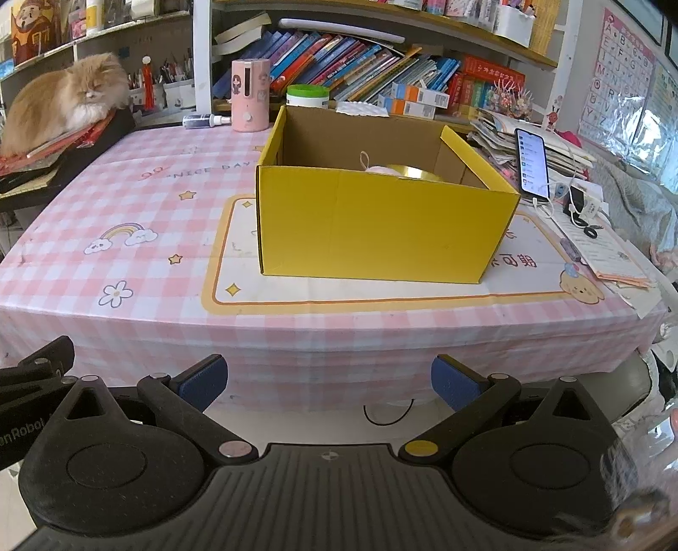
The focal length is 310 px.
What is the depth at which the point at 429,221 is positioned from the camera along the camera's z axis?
0.275m

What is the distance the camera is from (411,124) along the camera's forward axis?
0.408 m

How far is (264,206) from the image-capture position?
26.0 centimetres

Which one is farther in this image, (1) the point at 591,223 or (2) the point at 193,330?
(1) the point at 591,223

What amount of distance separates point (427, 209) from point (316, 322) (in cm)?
14.2

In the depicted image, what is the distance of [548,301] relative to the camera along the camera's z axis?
13.09 inches

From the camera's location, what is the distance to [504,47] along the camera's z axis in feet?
1.907

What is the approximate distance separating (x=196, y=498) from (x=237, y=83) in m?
0.706

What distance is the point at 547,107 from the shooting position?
2.163 feet

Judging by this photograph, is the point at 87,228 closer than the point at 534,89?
Yes

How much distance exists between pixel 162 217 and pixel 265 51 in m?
0.563

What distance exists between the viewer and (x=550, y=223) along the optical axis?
0.485 m

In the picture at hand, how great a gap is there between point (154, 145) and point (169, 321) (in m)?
0.513

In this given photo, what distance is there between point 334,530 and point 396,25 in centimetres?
97.4

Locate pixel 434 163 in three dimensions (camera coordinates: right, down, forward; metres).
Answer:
(0.168, -0.184, 0.451)

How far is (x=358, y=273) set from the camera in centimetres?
31.9

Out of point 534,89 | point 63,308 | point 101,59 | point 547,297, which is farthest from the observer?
point 534,89

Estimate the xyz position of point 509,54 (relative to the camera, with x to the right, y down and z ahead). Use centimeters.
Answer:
(53.6, -66.7, 63.2)

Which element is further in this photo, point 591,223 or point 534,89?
point 534,89

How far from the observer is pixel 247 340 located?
0.280 m

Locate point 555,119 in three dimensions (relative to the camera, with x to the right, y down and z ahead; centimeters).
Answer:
(67.8, -48.1, 66.7)

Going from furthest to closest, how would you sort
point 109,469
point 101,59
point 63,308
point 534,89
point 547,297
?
point 534,89
point 101,59
point 547,297
point 63,308
point 109,469

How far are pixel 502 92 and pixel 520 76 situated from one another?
130mm
